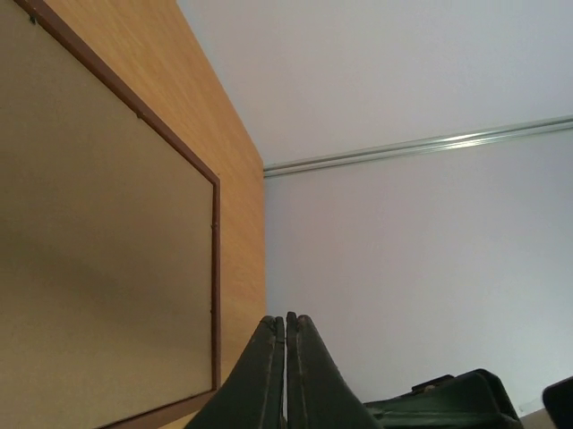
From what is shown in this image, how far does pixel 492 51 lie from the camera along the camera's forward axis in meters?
0.650

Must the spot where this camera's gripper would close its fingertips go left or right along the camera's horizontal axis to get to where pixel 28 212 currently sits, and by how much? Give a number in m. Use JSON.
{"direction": "left", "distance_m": 0.183}

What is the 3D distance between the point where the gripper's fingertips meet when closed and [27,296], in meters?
0.228

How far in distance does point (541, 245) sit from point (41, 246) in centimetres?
88.9

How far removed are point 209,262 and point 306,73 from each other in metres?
0.419

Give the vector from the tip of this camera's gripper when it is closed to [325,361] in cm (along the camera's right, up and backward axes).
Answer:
(0.7, 0.5, 2.8)

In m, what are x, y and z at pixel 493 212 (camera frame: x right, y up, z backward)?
(0.488, -0.001, -0.807)

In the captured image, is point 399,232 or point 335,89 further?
point 399,232

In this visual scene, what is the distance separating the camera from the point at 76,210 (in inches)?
11.47

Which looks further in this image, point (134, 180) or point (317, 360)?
point (134, 180)

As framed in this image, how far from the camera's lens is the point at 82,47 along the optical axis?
0.320 m

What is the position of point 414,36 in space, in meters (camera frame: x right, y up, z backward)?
(0.235, 0.314, -0.621)

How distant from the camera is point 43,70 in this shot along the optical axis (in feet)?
0.920

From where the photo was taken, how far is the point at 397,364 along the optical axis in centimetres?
72.9

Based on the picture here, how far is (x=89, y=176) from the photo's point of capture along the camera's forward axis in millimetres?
313

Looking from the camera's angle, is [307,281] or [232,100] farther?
[307,281]

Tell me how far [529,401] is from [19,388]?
79.8 centimetres

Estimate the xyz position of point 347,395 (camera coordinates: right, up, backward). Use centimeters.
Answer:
(1.1, -3.0, -5.7)

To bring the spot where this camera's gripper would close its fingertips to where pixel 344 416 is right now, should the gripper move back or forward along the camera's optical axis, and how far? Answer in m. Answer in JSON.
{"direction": "back", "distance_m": 0.044}

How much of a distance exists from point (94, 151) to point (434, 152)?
2.689 ft

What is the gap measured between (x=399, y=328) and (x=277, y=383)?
30.12 inches

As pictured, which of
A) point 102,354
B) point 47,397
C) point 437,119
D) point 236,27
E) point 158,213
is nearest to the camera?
point 47,397

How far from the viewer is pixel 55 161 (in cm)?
27.8

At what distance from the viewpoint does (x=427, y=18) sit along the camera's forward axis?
0.590 metres

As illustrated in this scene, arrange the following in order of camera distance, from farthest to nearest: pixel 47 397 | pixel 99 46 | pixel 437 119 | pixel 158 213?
pixel 437 119
pixel 158 213
pixel 99 46
pixel 47 397

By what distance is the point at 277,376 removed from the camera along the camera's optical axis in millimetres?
70

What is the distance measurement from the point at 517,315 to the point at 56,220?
815 millimetres
